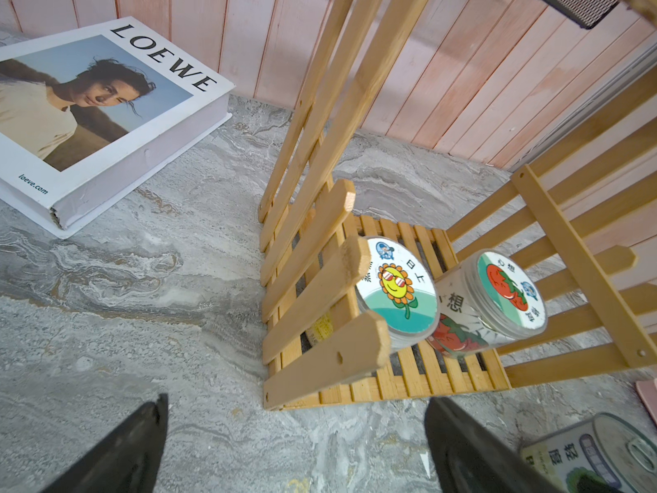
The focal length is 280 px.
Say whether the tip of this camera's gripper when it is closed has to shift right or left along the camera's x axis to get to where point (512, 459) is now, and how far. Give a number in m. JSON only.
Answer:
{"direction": "right", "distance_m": 0.055}

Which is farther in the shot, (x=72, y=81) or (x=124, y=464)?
(x=72, y=81)

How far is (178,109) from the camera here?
29.6 centimetres

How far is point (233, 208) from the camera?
0.312 meters

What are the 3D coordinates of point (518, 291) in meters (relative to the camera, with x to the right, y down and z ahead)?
(0.173, 0.040, 0.278)

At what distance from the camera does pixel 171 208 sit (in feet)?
0.909

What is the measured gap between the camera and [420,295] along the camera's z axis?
0.219 metres

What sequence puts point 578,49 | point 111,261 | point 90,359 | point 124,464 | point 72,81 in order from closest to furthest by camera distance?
1. point 124,464
2. point 90,359
3. point 111,261
4. point 72,81
5. point 578,49

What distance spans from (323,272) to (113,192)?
0.777ft

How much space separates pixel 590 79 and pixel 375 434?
2.487 ft

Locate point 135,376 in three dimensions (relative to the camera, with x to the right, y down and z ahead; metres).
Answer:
(-0.148, 0.093, 0.193)

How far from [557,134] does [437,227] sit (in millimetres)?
464

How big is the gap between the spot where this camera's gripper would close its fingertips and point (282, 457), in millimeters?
160

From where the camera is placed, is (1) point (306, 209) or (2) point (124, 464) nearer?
(2) point (124, 464)

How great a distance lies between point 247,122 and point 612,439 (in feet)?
1.652

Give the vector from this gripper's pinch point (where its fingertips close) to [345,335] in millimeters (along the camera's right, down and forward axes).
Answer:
(18, -14, 33)

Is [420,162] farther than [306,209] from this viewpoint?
Yes

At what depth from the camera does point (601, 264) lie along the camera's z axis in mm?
284

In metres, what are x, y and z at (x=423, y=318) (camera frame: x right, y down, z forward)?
(0.067, 0.049, 0.208)

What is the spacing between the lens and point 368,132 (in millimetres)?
537

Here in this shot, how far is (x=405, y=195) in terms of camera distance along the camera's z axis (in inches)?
19.01

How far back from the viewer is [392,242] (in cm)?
23.8

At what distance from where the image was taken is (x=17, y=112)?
213 millimetres

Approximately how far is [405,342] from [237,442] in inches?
5.75

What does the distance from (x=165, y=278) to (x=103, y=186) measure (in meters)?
0.098

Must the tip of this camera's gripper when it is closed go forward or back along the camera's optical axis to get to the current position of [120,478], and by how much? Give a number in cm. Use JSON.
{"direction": "back", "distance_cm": 2.8}

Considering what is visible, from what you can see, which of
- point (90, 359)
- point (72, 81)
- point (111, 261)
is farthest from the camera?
point (72, 81)
